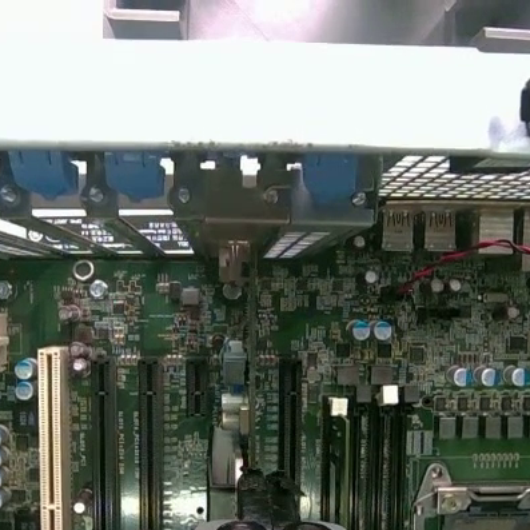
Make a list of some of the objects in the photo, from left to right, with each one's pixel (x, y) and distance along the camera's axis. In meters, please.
blue plastic clip: [51, 175]; 0.109 m
blue plastic clip: [135, 175]; 0.109 m
black memory slot: [151, 401]; 0.232 m
black memory slot: [196, 369]; 0.231 m
black memory slot: [290, 370]; 0.232 m
blue plastic clip: [329, 179]; 0.108 m
blue capacitor: [359, 330]; 0.229 m
blue capacitor: [382, 330]; 0.229 m

